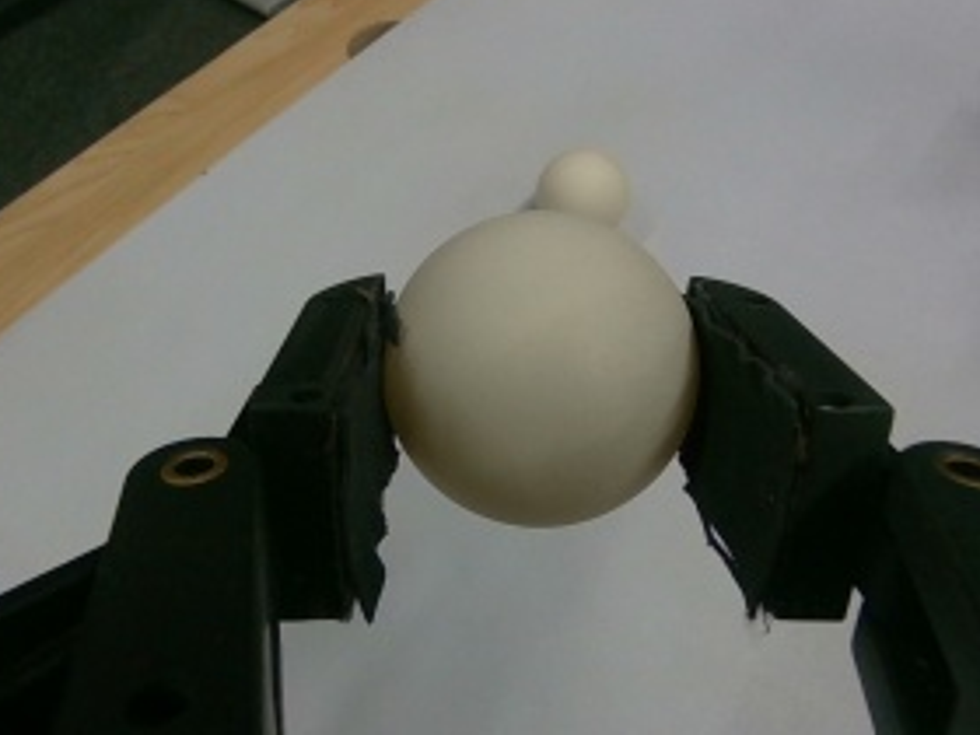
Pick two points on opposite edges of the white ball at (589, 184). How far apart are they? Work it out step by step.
Actual size ≈ 3.7 cm
Endpoints: (543, 174), (628, 193)
Apparent size = √((628 − 543)² + (193 − 174)²) = 87 px
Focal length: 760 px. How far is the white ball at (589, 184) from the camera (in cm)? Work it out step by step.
Depth = focal length × actual size ÷ apparent size = 760 × 3.7 ÷ 87 = 32.3 cm
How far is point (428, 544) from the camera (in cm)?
26.8
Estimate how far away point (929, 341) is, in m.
0.299
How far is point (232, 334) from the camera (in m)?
0.327
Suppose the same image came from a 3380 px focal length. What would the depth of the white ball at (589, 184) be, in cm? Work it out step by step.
Depth = focal length × actual size ÷ apparent size = 3380 × 3.7 ÷ 87 = 143.7 cm
